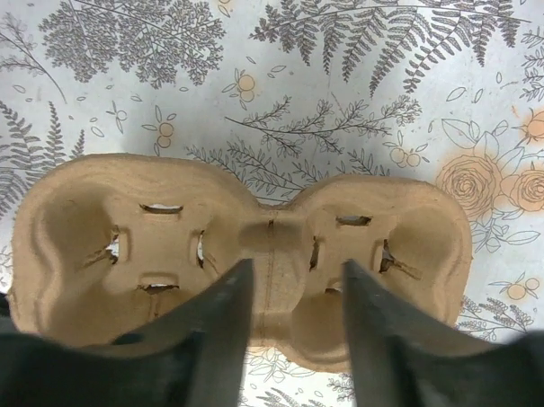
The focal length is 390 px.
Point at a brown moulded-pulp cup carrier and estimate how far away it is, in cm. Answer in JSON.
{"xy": [402, 231], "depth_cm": 21.6}
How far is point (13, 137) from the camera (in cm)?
26.5
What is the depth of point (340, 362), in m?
0.200
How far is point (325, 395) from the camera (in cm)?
28.0
